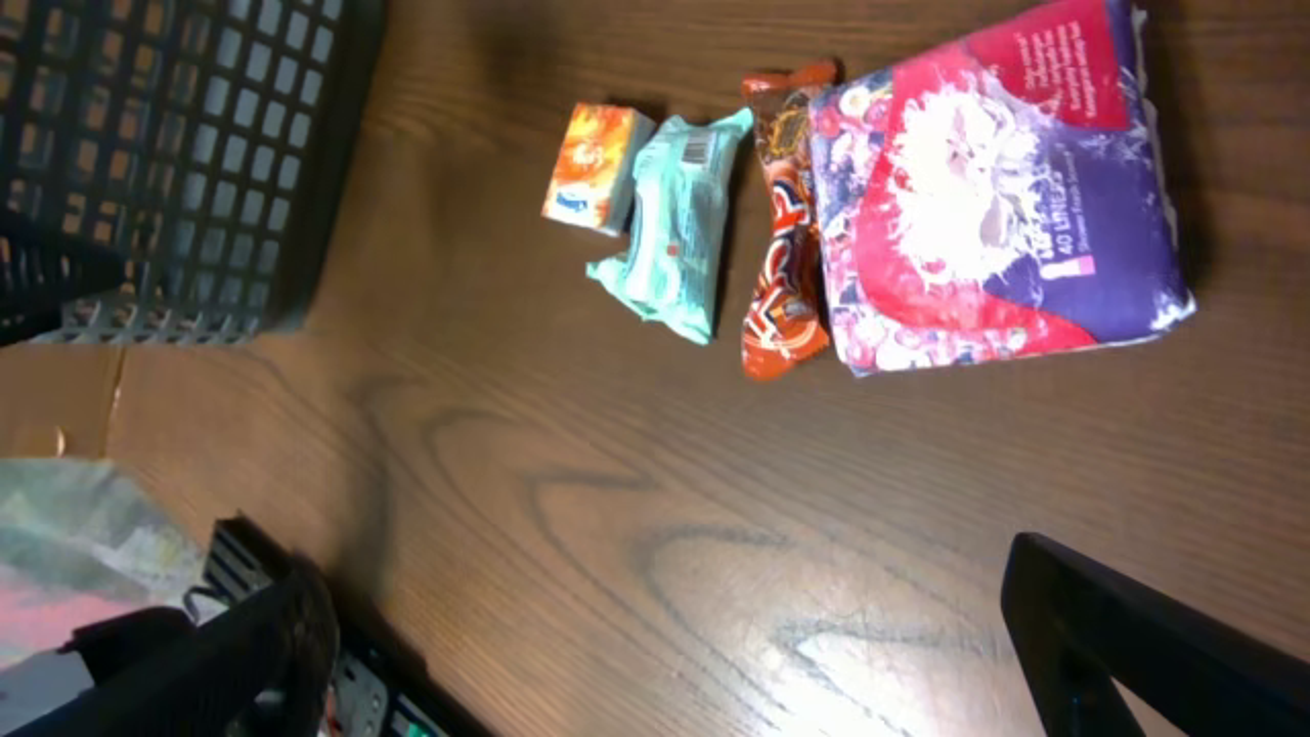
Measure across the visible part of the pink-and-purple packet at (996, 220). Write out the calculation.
Real size ≈ 12.6 cm
Edge pixels: (964, 40), (1020, 354)
Apparent size = sqrt((1020 - 964)^2 + (354 - 40)^2) = 319 px
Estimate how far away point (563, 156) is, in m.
0.414
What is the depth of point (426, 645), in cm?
47.9
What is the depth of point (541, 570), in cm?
42.6
